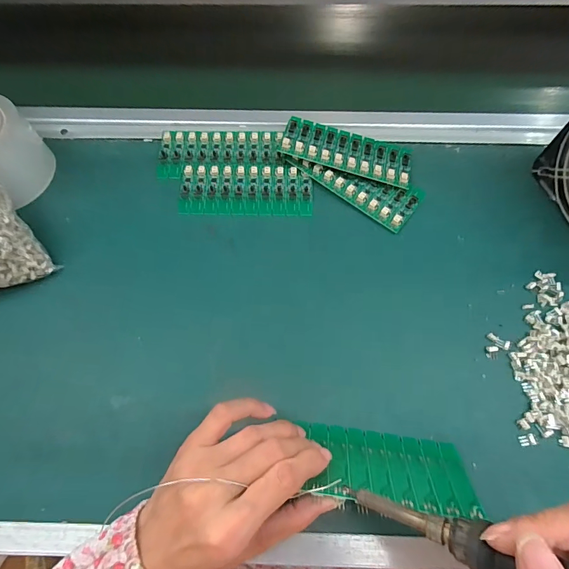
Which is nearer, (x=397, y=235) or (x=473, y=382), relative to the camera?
(x=473, y=382)

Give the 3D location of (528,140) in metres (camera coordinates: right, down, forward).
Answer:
(0.268, -0.158, 0.387)

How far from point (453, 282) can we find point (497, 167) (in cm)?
15.2

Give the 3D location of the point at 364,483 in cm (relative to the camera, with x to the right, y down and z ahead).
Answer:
(5.2, 13.0, 23.0)

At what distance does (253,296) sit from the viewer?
0.33 metres

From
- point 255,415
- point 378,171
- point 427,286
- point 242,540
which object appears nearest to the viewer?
point 242,540

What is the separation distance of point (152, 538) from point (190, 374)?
117mm

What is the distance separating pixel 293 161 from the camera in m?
0.38

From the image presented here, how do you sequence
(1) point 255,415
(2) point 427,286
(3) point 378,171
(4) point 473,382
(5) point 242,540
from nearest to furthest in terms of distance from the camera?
(5) point 242,540
(1) point 255,415
(4) point 473,382
(2) point 427,286
(3) point 378,171

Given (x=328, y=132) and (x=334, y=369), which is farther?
(x=328, y=132)

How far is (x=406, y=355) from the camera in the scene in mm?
305

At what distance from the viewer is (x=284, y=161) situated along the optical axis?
382 millimetres

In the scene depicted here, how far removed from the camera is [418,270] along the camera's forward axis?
1.086ft

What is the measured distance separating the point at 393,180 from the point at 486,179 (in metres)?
0.10

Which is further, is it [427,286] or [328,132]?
[328,132]

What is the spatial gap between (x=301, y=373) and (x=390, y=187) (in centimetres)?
21.0

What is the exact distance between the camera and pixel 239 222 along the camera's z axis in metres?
0.36

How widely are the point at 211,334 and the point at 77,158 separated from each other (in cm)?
26.3

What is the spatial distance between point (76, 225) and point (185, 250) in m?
0.12

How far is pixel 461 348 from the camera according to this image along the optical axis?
11.94 inches

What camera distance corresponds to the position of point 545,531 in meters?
0.15

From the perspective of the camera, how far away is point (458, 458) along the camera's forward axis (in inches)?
10.15

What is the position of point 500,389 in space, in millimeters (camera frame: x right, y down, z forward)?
(177, 86, 289)
